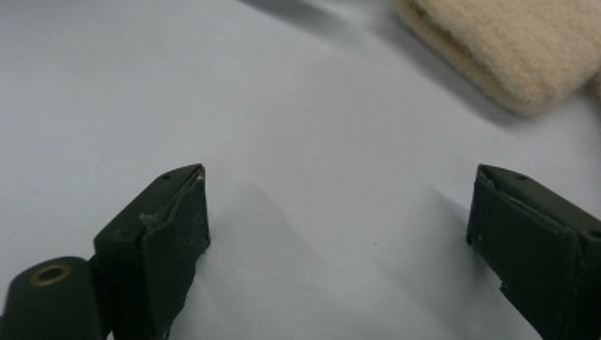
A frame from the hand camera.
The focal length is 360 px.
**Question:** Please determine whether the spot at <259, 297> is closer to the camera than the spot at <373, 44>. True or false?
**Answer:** true

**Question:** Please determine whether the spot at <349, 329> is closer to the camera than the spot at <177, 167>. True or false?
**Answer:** true

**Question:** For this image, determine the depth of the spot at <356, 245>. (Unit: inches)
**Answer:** 4.1 in

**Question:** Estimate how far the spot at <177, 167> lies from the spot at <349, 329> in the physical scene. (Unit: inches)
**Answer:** 2.8 in

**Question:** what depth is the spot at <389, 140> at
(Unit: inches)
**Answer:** 4.8 in

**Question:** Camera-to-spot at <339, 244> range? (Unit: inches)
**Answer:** 4.2 in

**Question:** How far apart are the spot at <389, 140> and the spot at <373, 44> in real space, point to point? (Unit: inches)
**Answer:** 1.8 in

